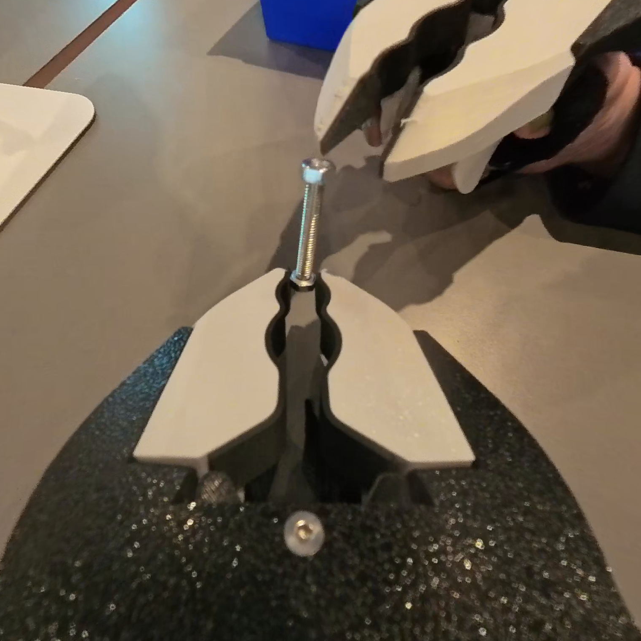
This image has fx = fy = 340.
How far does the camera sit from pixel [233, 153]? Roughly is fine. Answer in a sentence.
From the look of it, pixel [233, 153] is 22 cm from the camera.
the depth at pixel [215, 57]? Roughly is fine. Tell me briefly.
The camera's distance to pixel [215, 57] comes out to 27 cm.
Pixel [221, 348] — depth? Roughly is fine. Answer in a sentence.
Seen from the camera, pixel [221, 348] lies at a depth of 9 cm.
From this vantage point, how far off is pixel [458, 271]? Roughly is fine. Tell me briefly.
Looking through the camera, pixel [458, 271] is about 19 cm away.
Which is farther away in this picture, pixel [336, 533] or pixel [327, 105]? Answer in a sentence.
Between pixel [327, 105] and pixel [336, 533], the one that lies farther from the camera is pixel [327, 105].
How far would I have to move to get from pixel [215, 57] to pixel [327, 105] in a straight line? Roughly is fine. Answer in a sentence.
A straight line from pixel [215, 57] to pixel [327, 105] would be 26 cm long.
